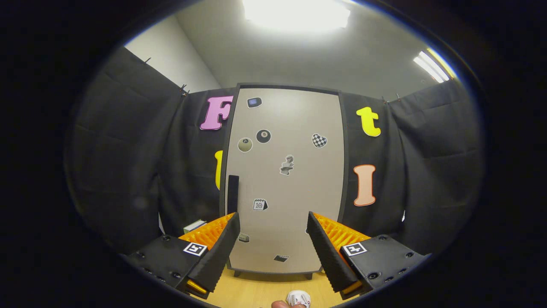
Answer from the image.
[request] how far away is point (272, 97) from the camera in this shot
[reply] The depth is 40.3cm.
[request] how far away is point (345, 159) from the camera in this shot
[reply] The depth is 37.6cm.
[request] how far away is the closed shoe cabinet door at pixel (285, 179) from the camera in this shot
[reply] The depth is 37.4cm.
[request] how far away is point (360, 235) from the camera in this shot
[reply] The depth is 8.1cm.
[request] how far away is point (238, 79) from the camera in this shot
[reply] The depth is 174.0cm.
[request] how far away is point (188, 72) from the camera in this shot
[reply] The depth is 104.1cm.
